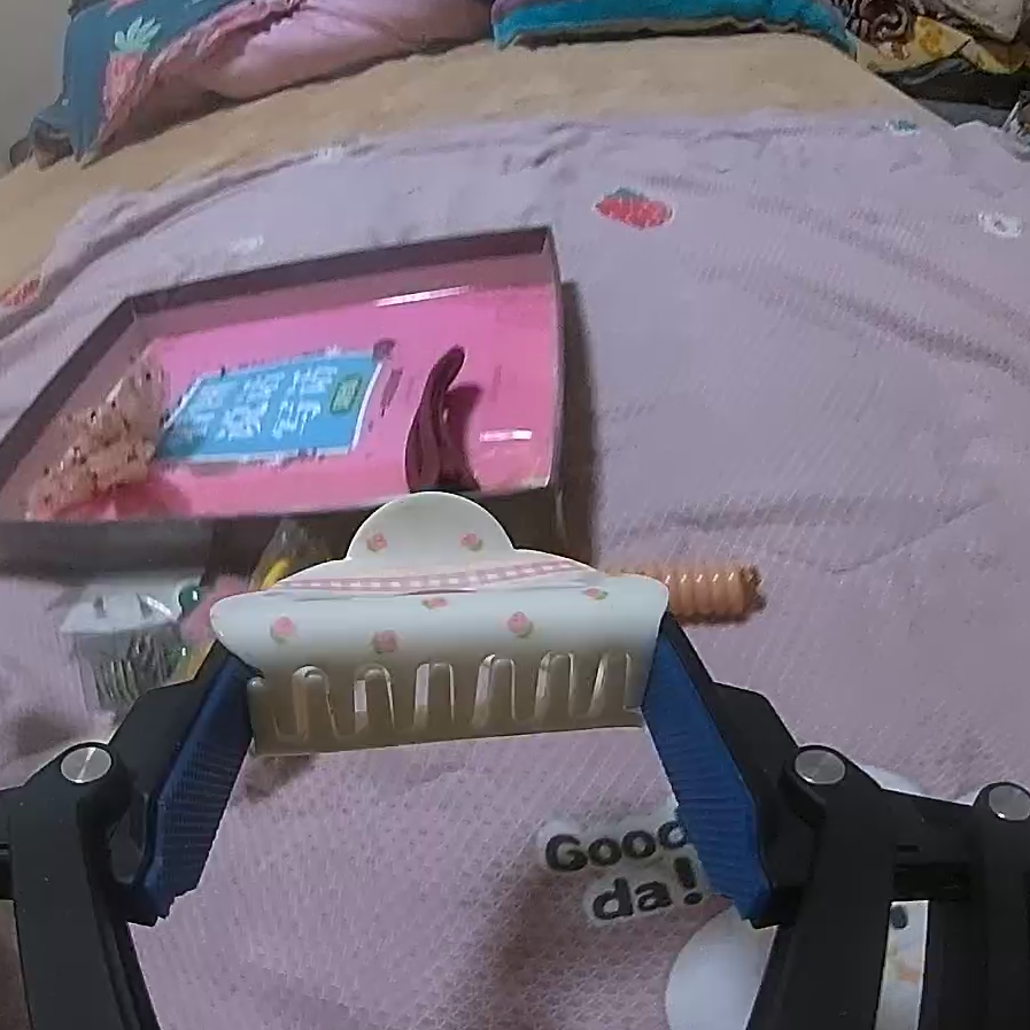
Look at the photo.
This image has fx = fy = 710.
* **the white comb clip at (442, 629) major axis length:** 72 millimetres
